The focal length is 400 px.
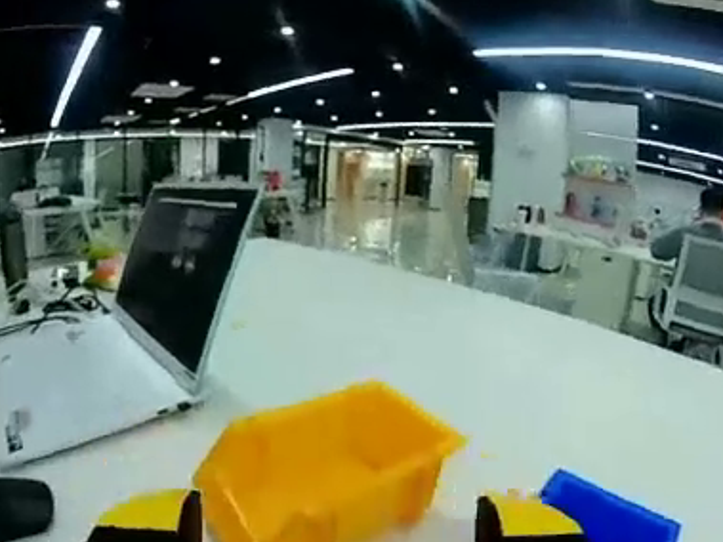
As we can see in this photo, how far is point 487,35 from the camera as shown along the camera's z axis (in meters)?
3.275

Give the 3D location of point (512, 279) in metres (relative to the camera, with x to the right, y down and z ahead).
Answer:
(0.636, 0.027, 1.618)

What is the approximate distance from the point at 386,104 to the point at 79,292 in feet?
16.853

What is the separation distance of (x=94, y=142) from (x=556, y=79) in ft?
19.519

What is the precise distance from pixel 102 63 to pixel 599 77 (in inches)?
224.22

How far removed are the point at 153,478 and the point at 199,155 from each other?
5.357m

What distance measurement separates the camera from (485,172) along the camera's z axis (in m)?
5.214

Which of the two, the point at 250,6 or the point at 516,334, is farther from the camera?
the point at 250,6

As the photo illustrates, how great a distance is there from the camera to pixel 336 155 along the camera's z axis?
16.683 ft

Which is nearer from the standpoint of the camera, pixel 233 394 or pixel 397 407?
pixel 397 407

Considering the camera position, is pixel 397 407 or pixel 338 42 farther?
pixel 338 42

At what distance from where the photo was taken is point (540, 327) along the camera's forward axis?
748 mm

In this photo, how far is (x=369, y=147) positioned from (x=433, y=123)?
3.584ft

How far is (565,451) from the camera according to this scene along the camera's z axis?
1.195ft

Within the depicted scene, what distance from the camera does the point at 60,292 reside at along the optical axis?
69.5 cm

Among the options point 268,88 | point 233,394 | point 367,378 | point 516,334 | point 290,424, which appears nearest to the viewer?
point 290,424

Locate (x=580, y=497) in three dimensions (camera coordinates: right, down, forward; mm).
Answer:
(154, 149, 213)

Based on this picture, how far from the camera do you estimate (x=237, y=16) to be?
10.196 ft

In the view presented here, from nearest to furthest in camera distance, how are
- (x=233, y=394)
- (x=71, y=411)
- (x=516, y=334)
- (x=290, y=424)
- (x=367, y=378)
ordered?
(x=290, y=424) → (x=71, y=411) → (x=233, y=394) → (x=367, y=378) → (x=516, y=334)

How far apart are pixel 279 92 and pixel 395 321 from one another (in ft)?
16.630

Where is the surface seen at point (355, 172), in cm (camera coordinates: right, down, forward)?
(-6.5, -127.9, 513.1)

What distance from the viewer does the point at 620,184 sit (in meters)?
3.031

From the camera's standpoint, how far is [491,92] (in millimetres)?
4905
